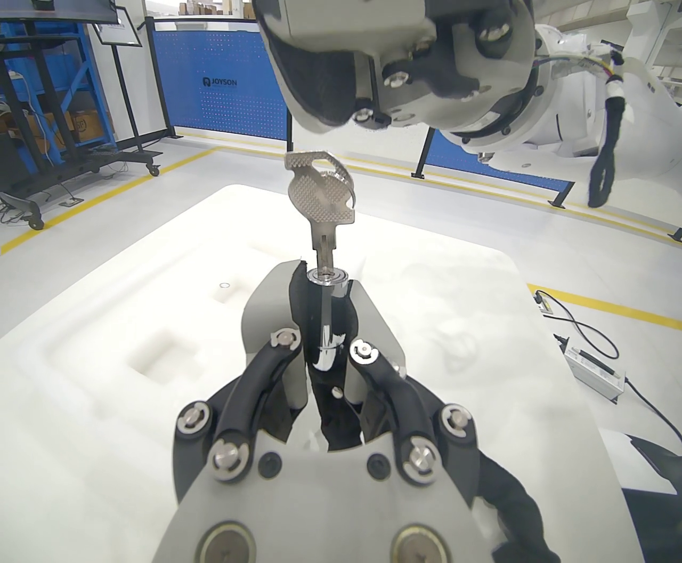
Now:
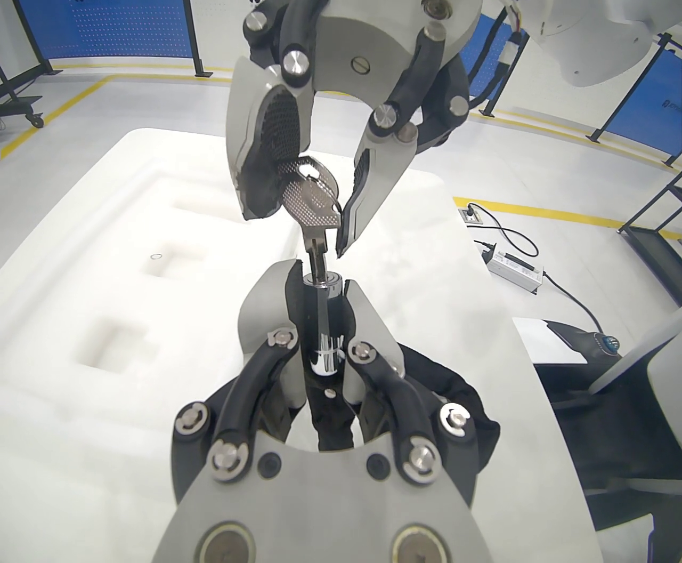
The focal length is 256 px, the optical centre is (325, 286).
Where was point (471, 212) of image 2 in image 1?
[539, 300]
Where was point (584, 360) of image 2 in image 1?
[673, 490]
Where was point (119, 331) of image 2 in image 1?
[173, 347]
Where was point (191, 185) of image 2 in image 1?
[267, 231]
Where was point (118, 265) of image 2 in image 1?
[190, 287]
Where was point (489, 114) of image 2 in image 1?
[559, 205]
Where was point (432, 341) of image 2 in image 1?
[495, 432]
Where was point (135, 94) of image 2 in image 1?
[235, 163]
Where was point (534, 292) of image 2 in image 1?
[614, 401]
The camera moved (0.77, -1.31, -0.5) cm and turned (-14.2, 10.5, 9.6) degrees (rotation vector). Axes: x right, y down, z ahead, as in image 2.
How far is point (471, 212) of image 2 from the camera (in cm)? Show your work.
In image 1: (539, 300)
Lens distortion: too large to triangulate
Depth ≈ 148.0 cm
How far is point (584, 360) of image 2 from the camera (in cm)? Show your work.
In image 1: (673, 490)
Lens distortion: too large to triangulate
Depth ≈ 54.9 cm
